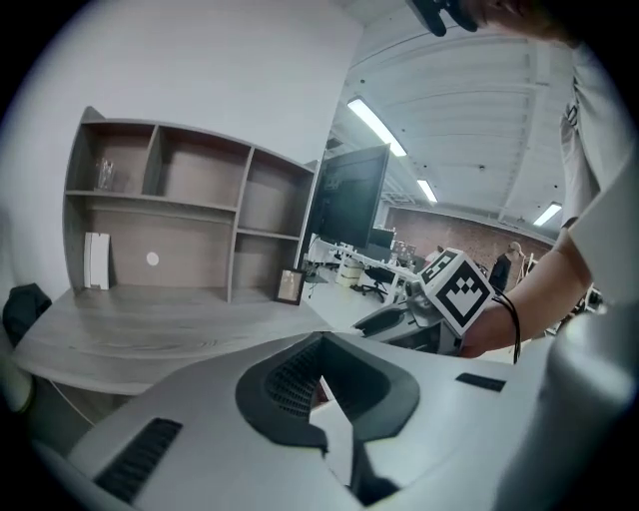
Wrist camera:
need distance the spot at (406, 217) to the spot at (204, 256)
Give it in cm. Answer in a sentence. My estimate is 555cm.
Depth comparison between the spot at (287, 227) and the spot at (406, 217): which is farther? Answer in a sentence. The more distant is the spot at (406, 217).
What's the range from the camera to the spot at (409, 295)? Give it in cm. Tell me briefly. Maybe 19cm.
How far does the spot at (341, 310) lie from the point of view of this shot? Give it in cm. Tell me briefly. Roughly 216cm from the viewpoint.
